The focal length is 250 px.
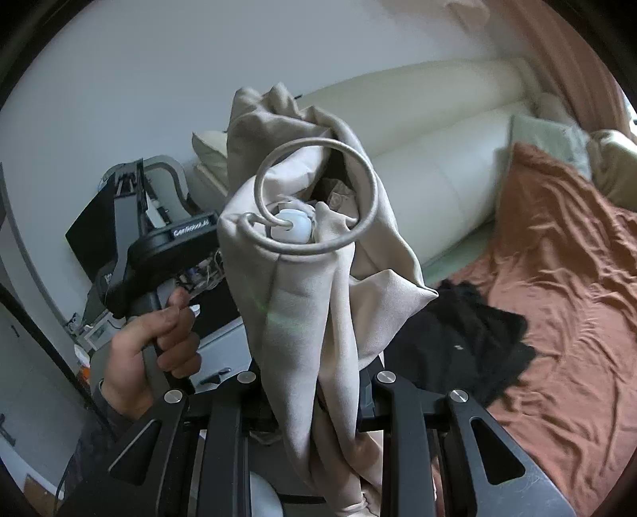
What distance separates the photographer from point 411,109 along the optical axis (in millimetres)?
703

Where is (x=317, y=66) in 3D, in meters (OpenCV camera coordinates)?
(0.002, -0.688, 0.636)

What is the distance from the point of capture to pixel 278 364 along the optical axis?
0.066 m

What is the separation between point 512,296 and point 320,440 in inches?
21.82

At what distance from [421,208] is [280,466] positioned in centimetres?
62.2

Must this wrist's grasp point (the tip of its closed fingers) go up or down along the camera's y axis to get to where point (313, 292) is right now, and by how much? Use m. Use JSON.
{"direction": "up", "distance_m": 0.031}

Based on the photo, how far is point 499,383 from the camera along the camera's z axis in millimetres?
308

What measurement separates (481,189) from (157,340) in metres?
0.786

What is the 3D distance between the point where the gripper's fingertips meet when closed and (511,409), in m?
0.383

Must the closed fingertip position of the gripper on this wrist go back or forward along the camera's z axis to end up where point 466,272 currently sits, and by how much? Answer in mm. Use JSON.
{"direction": "forward", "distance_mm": 411}

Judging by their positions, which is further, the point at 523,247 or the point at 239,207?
the point at 523,247

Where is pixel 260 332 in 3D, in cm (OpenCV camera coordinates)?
(-1.6, 1.7, 7.0)

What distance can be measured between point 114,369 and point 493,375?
49.7 cm

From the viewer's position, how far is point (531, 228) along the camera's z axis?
0.441 metres

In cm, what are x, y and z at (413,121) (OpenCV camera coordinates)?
(33.4, -52.1, 71.1)

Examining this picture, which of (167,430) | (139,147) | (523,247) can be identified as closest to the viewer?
(167,430)

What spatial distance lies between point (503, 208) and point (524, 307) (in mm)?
274

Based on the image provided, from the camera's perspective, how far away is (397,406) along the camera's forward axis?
0.062 m

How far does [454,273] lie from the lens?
0.566 m

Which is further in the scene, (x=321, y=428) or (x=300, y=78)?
(x=300, y=78)

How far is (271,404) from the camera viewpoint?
0.069 meters

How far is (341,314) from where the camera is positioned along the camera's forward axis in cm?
7.4

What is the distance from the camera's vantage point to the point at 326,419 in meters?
0.073

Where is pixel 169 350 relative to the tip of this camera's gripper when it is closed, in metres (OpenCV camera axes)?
(-0.104, 0.019, 0.017)

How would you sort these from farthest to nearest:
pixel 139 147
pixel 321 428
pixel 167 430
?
pixel 139 147 → pixel 321 428 → pixel 167 430

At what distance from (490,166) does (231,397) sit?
835mm

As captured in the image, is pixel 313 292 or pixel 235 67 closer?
pixel 313 292
